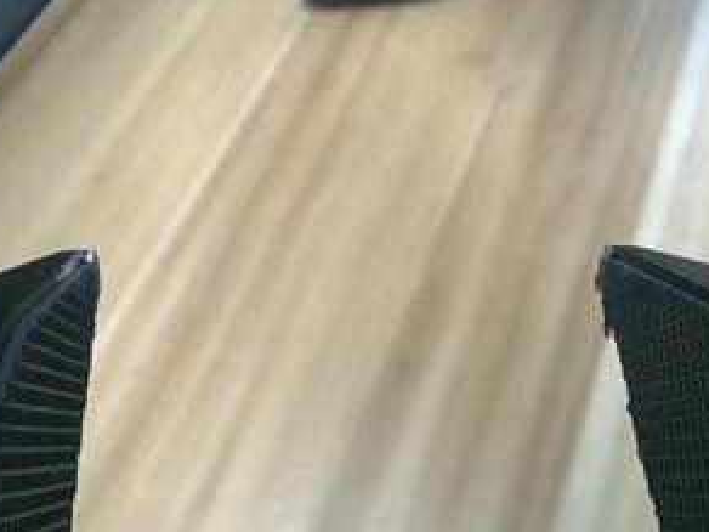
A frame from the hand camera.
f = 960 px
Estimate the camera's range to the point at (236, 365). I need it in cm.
Around 27.9 cm
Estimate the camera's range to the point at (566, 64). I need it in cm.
Around 34.5 cm
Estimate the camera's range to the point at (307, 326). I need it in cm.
Around 28.6 cm
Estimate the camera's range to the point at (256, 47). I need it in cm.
Around 34.8 cm
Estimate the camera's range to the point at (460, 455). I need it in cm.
Around 26.6 cm
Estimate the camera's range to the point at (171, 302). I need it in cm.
Around 28.9 cm
